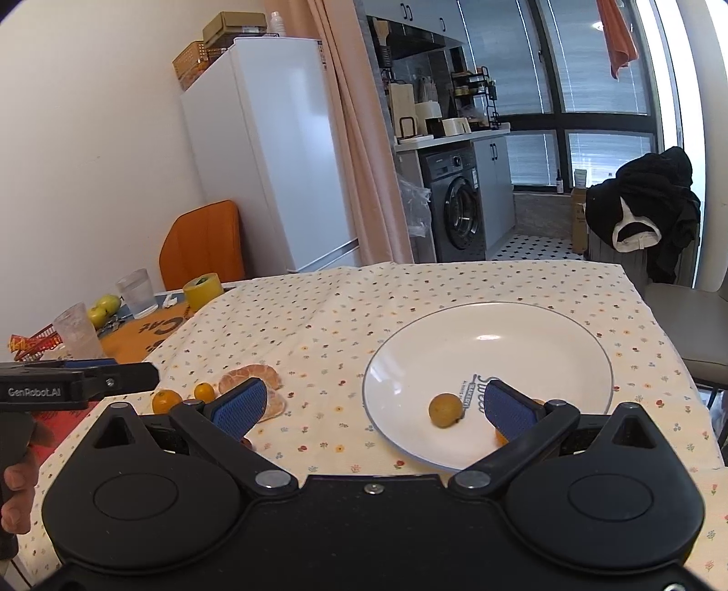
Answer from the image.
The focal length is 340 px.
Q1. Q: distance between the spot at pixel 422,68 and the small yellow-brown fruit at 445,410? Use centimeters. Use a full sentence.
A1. The spot at pixel 422,68 and the small yellow-brown fruit at 445,410 sit about 289.9 cm from each other.

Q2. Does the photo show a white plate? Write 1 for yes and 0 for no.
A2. 1

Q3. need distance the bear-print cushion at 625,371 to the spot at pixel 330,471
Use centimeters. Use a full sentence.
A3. I don't see any bear-print cushion in this image.

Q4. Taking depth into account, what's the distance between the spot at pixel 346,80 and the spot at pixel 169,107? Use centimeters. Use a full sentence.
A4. The actual distance between the spot at pixel 346,80 and the spot at pixel 169,107 is close to 78.2 cm.

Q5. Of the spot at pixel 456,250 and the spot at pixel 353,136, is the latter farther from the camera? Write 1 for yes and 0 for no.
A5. 0

